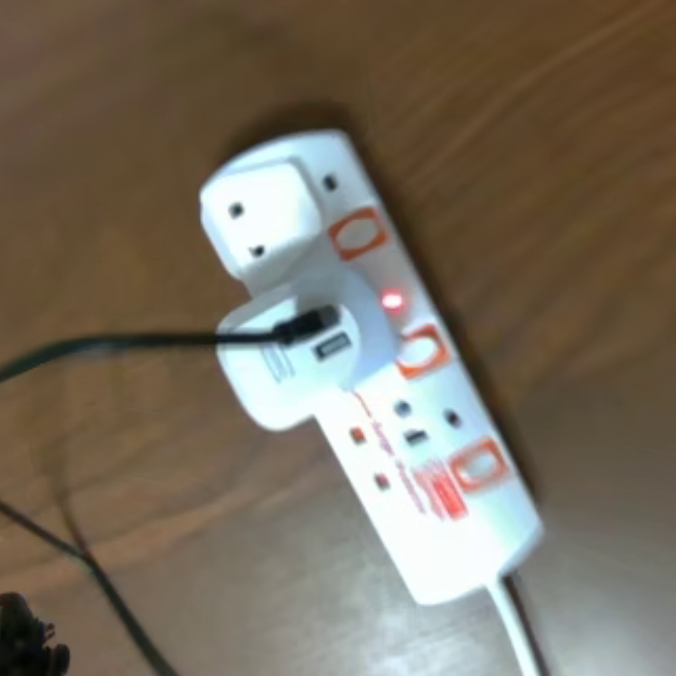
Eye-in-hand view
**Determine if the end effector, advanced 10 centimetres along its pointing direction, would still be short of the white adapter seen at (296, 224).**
Yes

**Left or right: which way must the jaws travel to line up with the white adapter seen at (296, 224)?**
left

